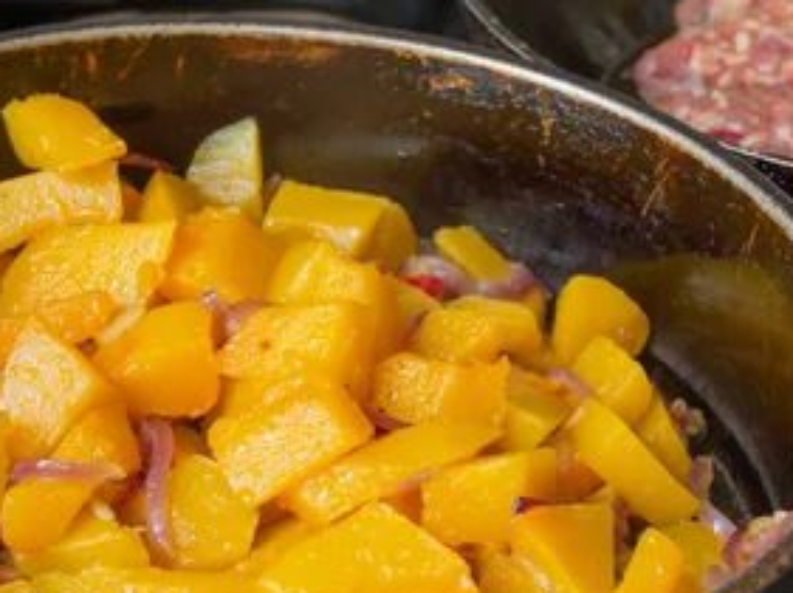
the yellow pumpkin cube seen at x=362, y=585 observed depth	55.8 centimetres.
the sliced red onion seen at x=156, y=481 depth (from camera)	60.5 centimetres.
